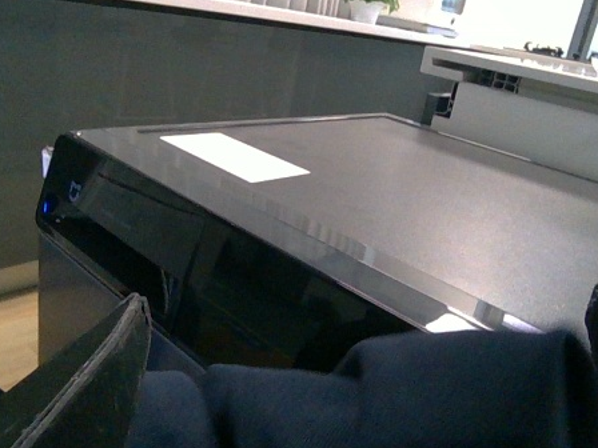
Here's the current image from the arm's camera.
Where would the clothes @ (418, 416) land, bottom or top, once the image is given a quarter-turn counterclockwise?
[A] top
[B] bottom
A

Pushing the clothes @ (418, 416) rightward: does that bring it nearer the image centre?
[A] yes
[B] no
B

